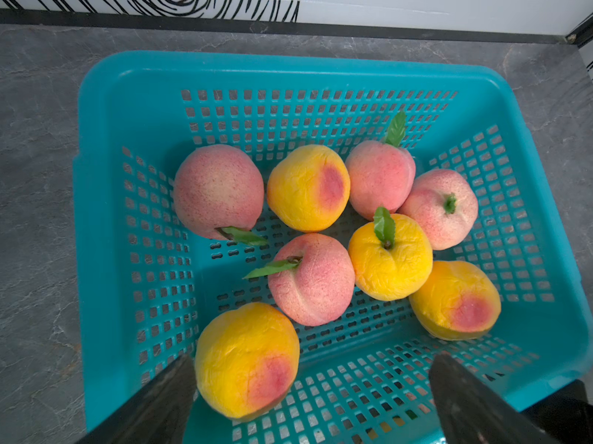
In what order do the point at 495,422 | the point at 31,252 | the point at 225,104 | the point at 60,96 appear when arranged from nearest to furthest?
1. the point at 495,422
2. the point at 225,104
3. the point at 31,252
4. the point at 60,96

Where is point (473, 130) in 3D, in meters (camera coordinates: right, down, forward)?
(0.194, -0.094, 0.261)

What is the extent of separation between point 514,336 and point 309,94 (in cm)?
27.2

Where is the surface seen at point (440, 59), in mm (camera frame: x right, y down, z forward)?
(223, -235, 374)

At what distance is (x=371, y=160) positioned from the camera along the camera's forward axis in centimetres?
22.3

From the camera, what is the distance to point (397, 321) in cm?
26.6

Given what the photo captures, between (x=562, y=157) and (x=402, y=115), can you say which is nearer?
(x=402, y=115)

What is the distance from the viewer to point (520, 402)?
161 mm

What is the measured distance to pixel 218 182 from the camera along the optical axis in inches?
7.17

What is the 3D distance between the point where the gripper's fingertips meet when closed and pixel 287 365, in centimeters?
9.4

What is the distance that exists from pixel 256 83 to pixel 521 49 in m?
0.533

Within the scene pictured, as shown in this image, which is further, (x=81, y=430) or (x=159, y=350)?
(x=81, y=430)

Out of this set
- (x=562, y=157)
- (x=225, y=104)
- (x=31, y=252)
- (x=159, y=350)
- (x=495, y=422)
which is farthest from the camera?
(x=562, y=157)

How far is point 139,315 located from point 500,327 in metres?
0.303

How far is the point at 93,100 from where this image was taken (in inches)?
5.91

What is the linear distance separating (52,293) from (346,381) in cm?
25.3

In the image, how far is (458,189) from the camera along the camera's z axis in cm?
23.8

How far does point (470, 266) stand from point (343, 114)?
0.596ft

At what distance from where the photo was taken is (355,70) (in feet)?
0.638

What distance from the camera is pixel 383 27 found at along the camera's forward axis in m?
0.386

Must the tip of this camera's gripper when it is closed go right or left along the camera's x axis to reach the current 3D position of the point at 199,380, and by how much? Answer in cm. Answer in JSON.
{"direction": "left", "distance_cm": 7.0}

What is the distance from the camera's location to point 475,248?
0.267 metres

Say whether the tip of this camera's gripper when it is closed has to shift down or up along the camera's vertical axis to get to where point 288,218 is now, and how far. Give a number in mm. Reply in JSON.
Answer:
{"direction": "up", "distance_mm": 54}

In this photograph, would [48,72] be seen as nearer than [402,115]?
No

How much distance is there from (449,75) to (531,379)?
0.786 ft

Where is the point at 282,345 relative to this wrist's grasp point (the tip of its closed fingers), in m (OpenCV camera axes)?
(-0.016, 0.032, 0.084)

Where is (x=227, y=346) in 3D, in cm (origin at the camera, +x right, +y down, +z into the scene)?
(-4.6, 7.8, 16.8)
